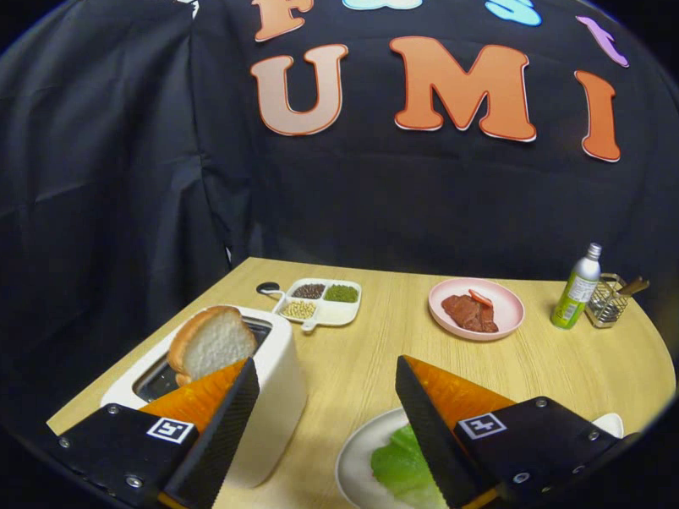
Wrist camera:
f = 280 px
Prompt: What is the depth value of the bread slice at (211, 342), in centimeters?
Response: 18.8 cm

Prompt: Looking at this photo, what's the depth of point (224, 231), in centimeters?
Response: 98.1 cm

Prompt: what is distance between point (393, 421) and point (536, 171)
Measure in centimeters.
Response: 71.4 cm

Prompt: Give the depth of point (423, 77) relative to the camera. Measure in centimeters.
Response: 54.0 cm

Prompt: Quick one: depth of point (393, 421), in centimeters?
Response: 27.9 cm

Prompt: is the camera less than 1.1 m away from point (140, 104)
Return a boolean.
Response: true

